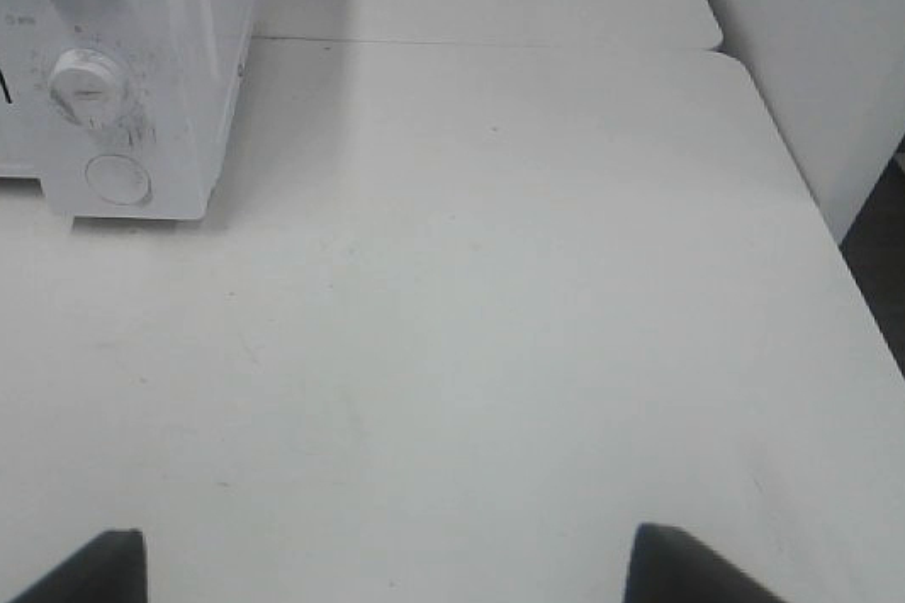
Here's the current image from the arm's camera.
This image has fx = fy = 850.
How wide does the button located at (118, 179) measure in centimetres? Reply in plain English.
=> The button located at (118, 179): about 3.6cm.
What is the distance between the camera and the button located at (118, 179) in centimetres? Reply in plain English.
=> About 49.3cm from the camera.
